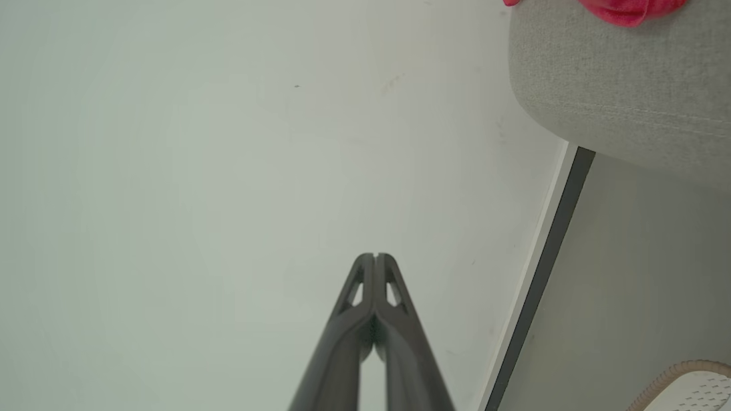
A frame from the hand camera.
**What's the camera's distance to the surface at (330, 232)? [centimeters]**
68.7 cm

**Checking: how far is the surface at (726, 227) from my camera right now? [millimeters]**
395 mm

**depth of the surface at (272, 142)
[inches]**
24.7 in

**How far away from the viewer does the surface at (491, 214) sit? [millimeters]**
683 mm

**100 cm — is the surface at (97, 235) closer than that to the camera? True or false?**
True

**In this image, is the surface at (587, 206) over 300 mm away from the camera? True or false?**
True

